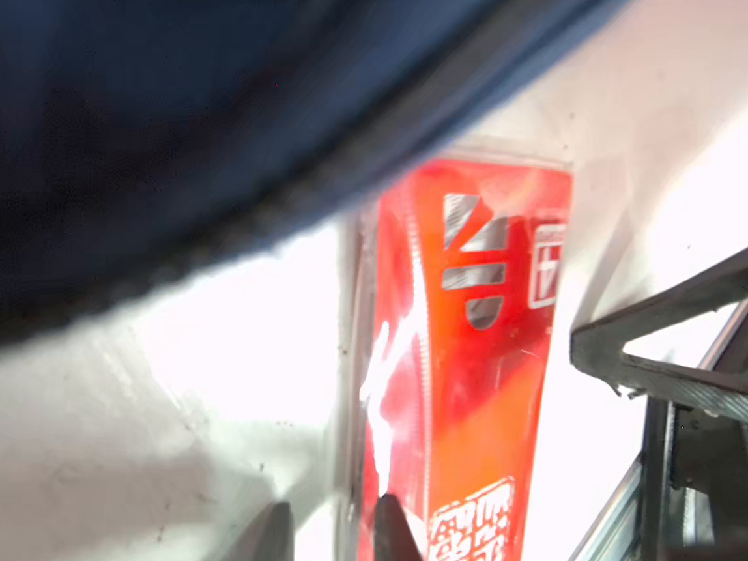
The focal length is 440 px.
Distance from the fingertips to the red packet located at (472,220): 77 mm.
